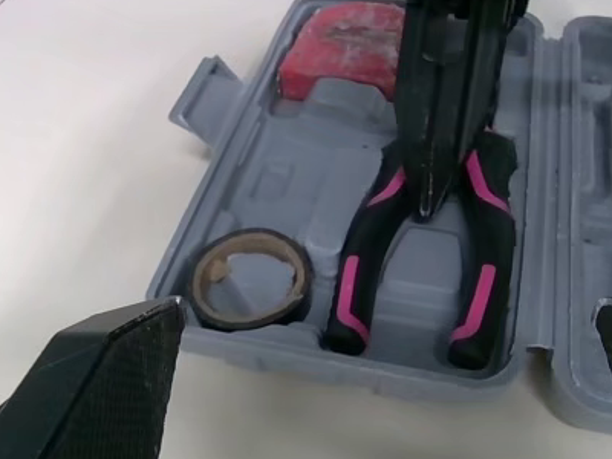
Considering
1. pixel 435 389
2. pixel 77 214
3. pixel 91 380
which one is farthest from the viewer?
pixel 77 214

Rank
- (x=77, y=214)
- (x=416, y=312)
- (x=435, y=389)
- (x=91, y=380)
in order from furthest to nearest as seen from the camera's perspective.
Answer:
(x=77, y=214) → (x=416, y=312) → (x=435, y=389) → (x=91, y=380)

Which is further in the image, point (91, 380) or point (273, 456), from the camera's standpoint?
point (273, 456)

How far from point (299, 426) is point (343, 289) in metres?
0.045

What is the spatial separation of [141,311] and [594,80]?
9.69 inches

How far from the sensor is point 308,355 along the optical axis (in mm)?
179

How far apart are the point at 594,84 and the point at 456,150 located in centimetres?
10.1

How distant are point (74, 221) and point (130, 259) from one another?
1.38 inches

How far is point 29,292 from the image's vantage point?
0.744ft

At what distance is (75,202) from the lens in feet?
0.840

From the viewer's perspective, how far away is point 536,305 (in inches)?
7.31

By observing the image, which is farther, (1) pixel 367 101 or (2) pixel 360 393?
(1) pixel 367 101

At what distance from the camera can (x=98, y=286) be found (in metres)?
0.224

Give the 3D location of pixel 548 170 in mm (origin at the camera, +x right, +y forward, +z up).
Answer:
(90, 222, 22)

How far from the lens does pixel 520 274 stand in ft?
0.639

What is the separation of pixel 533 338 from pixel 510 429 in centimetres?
2.8

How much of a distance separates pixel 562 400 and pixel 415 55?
117 mm

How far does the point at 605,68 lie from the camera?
0.270 meters

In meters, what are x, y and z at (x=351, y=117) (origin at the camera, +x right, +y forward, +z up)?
(0.019, 0.262, 0.048)

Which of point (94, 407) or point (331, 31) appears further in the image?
point (331, 31)

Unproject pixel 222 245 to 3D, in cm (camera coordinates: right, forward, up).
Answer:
(-3.0, 21.7, -0.6)

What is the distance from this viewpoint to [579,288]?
187mm

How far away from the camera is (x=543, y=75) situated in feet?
0.842
